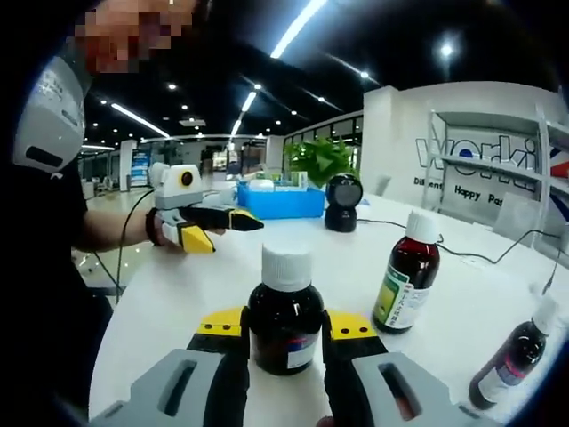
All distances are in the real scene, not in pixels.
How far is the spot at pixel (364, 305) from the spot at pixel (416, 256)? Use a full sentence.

The distance from the spot at pixel (364, 305) to the spot at pixel (416, 256) is 96mm.

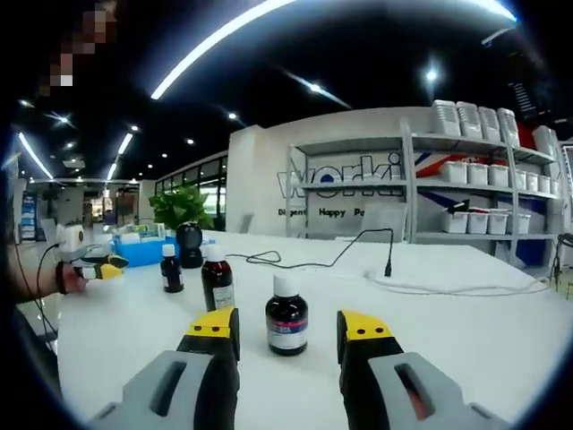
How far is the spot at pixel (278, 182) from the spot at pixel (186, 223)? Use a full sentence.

The distance from the spot at pixel (278, 182) to the spot at pixel (186, 223) is 2632mm.

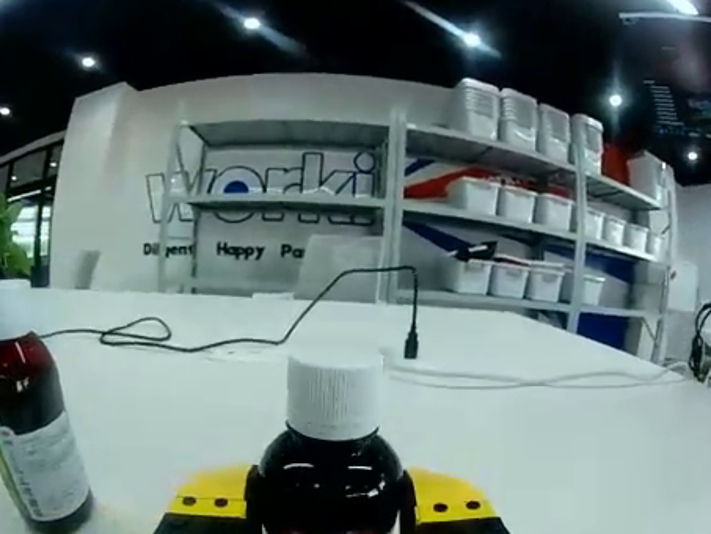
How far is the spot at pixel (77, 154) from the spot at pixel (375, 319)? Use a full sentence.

The distance from the spot at pixel (77, 154) to the spot at pixel (375, 319) is 3289mm.

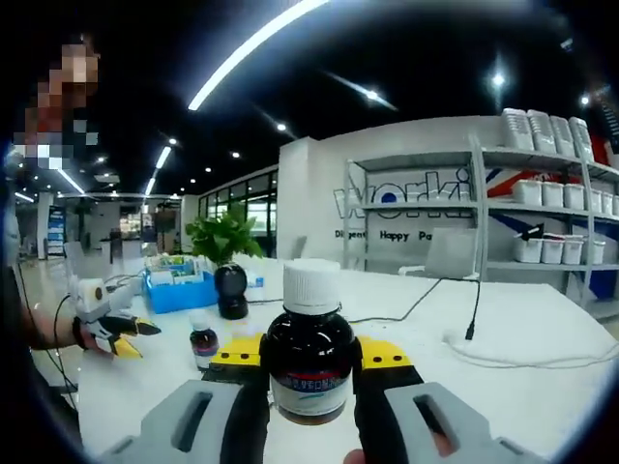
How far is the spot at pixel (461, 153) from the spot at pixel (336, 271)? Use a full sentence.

The distance from the spot at pixel (461, 153) to the spot at pixel (336, 271) is 2307mm.

